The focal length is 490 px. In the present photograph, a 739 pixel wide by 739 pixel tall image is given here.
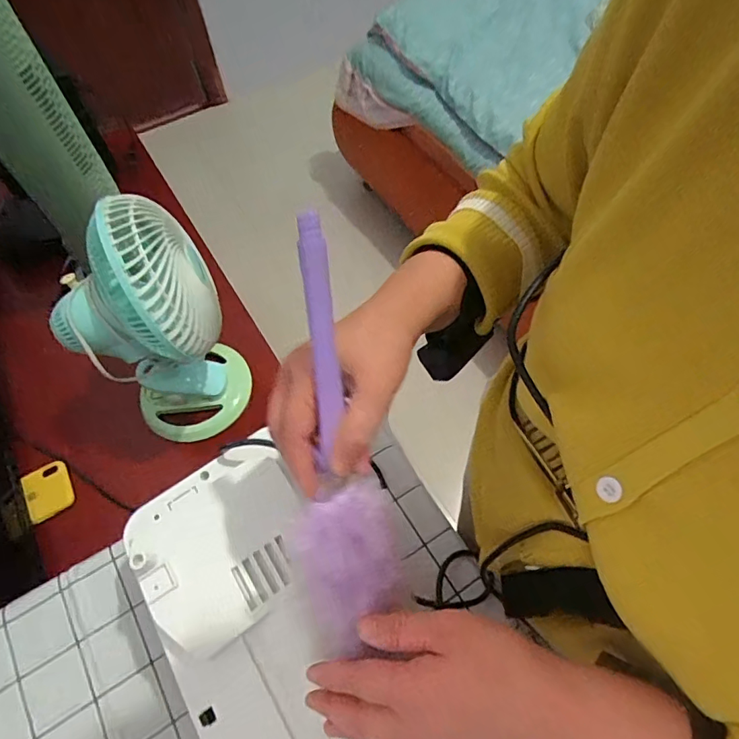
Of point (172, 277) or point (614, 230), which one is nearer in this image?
point (614, 230)

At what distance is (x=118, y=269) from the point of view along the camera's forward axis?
519 mm

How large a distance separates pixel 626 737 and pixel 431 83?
156.2 cm

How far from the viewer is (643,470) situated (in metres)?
0.23

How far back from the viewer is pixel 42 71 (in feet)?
2.01

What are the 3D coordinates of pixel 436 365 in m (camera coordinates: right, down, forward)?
(0.054, -0.003, 0.399)

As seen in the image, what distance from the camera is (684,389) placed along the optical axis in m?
0.22

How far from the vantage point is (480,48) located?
135.8 cm

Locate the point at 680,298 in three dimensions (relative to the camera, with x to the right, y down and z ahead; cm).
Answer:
(14.1, -3.2, 22.5)

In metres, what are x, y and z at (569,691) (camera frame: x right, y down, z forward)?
(0.103, 0.166, 0.255)

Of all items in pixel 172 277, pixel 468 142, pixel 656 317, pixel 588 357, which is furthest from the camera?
pixel 468 142

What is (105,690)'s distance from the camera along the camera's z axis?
491 mm

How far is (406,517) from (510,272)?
1.023ft

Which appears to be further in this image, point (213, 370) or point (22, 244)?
point (22, 244)

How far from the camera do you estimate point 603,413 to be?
248 millimetres

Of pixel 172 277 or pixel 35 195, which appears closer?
pixel 172 277

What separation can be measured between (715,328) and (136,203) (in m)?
0.58

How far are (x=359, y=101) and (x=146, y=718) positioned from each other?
1648 millimetres

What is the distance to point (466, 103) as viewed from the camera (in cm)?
131.9

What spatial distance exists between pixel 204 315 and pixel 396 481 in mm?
307

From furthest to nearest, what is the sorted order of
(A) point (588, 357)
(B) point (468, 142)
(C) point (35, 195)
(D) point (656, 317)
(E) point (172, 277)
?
(B) point (468, 142) > (C) point (35, 195) > (E) point (172, 277) > (A) point (588, 357) > (D) point (656, 317)

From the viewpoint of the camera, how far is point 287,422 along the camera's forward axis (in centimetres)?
31.5
